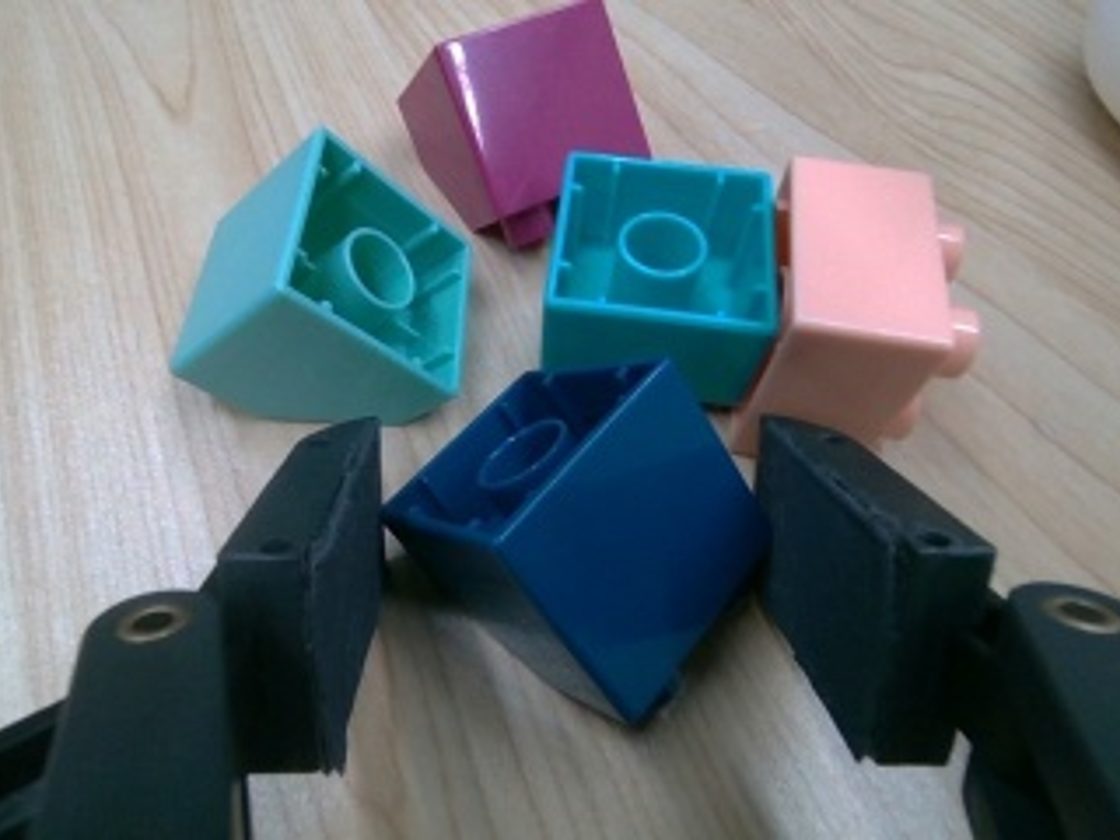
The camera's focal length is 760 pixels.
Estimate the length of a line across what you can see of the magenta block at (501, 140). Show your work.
True size: about 4.0 cm
Edge pixels: (425, 164), (635, 98)
Size in pixels = sqrt((635 - 425)^2 + (164 - 98)^2) = 220 px
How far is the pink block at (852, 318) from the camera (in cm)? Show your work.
True size: about 2.5 cm
Edge pixels: (782, 304), (978, 344)
Size in pixels = sqrt((978 - 782)^2 + (344 - 304)^2) = 200 px
Distance from the camera = focal length * true size / size in pixels = 760 * 2.5 / 200 = 9.5 cm
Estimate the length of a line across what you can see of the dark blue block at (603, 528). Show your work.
True size: about 3.5 cm
Edge pixels: (486, 411), (706, 631)
Size in pixels = sqrt((706 - 486)^2 + (631 - 411)^2) = 311 px
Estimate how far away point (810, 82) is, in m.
0.165
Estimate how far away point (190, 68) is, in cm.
16.7
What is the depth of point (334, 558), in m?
0.070
